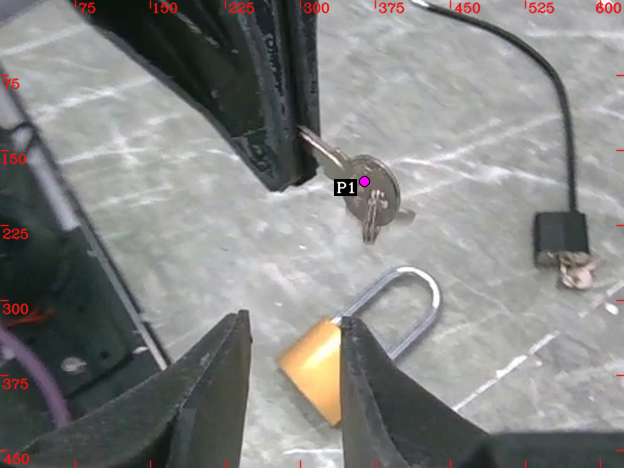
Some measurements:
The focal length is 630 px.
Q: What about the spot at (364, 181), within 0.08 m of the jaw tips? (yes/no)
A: yes
